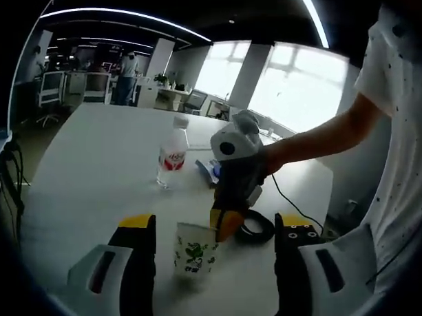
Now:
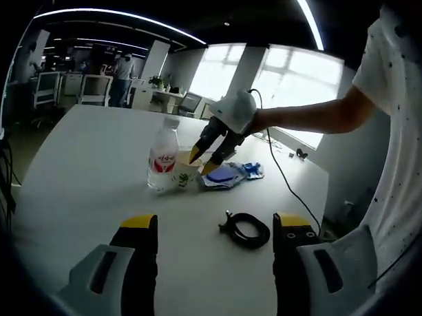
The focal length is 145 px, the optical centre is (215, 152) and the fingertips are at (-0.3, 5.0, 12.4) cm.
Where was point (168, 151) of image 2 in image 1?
[178, 149]
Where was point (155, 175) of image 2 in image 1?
[165, 173]
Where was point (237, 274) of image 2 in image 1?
[241, 269]
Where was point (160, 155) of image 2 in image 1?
[170, 154]
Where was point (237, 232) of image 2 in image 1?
[243, 227]
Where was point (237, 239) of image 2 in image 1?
[241, 235]
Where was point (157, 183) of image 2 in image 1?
[167, 180]
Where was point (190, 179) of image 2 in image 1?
[198, 176]
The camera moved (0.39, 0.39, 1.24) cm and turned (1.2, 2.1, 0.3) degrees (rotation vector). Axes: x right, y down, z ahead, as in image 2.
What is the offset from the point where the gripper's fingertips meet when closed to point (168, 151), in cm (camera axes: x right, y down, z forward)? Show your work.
Match in image 1: (178, 149)
Lens distortion: small
With the camera's turn undone = (178, 149) rotated by (-1.2, -2.1, -0.3) degrees = (172, 152)
Parallax in x = 172 - 168 = 4 px, too small to triangulate
Estimated depth ≈ 27.3 cm
Right of the camera ≈ -9.2 cm
Down from the camera ≈ -0.3 cm
From the fingertips = (right, down, depth) - fingertips = (-9.2, -0.3, 27.3) - (-0.3, 5.0, 12.4) = (-8.9, -5.3, 14.9) cm
Between the fingers? no
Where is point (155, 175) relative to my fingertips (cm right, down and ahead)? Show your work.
Match in image 1: (165, 173)
Lens distortion: small
With the camera's turn undone = (165, 173) rotated by (-1.2, -2.1, -0.3) degrees = (159, 177)
Parallax in x = 159 - 155 = 4 px, too small to triangulate
Estimated depth ≈ 28.8 cm
Right of the camera ≈ -12.7 cm
Down from the camera ≈ 5.0 cm
From the fingertips = (right, down, depth) - fingertips = (-12.7, 5.0, 28.8) - (-0.3, 5.0, 12.4) = (-12.4, 0.0, 16.4) cm
Between the fingers? no
